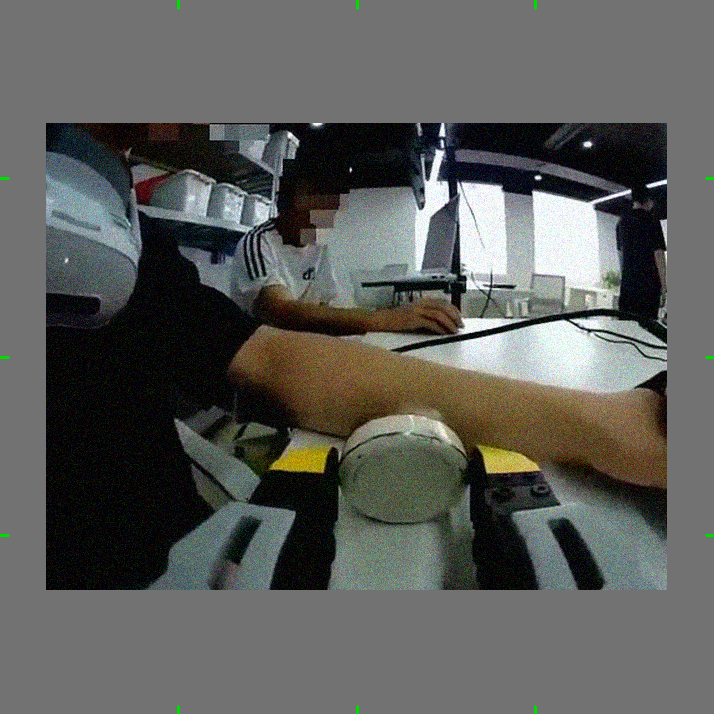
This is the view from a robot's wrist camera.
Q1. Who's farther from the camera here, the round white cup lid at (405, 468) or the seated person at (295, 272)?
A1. seated person

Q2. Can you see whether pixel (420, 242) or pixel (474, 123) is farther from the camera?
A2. pixel (420, 242)

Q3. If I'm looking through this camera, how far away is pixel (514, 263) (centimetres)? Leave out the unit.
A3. 362

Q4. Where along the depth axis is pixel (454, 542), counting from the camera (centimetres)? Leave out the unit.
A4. 10

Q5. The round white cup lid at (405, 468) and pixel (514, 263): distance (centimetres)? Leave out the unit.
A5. 465

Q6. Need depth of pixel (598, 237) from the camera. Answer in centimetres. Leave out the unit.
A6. 284

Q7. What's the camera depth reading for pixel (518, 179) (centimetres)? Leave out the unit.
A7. 313

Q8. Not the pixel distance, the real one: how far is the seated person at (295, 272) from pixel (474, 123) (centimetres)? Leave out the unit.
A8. 316

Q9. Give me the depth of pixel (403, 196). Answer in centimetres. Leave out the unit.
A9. 366

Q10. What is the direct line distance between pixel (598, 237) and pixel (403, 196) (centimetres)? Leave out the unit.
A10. 376

